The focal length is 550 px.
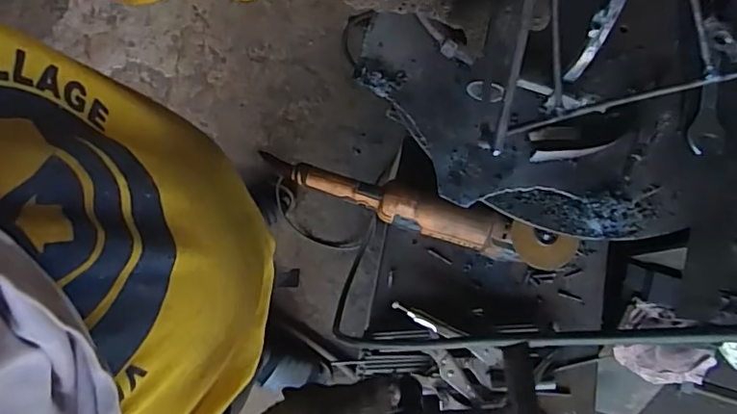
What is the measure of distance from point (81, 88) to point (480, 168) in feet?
1.034

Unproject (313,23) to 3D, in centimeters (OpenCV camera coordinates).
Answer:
(-14.3, -47.3, 140.7)

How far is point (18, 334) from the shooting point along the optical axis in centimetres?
19.3

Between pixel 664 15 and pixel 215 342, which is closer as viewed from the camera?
pixel 215 342

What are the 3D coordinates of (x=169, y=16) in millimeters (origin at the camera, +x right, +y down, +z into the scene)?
(-509, -487, 1398)

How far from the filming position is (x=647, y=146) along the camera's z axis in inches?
19.04

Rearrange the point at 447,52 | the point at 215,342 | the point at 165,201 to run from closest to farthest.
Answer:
the point at 165,201
the point at 215,342
the point at 447,52

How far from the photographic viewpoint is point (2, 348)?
0.621 feet

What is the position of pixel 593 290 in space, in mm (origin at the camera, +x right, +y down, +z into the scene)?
(318, 118, 773)

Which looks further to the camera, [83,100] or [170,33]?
[170,33]

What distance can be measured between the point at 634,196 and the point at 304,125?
979 millimetres

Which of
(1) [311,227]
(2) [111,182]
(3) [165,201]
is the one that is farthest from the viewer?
(1) [311,227]

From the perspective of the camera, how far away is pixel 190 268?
298 millimetres

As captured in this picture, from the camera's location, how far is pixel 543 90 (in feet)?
1.539

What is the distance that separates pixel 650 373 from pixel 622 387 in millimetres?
87

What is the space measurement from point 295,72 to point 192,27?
28.8cm

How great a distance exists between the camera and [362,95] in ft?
4.465

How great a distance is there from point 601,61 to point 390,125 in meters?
0.853

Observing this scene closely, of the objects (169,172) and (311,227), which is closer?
(169,172)

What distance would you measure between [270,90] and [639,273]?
0.924 meters

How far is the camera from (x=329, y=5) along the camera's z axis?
1.420 m

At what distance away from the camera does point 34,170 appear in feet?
0.715

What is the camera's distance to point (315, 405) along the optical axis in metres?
0.359
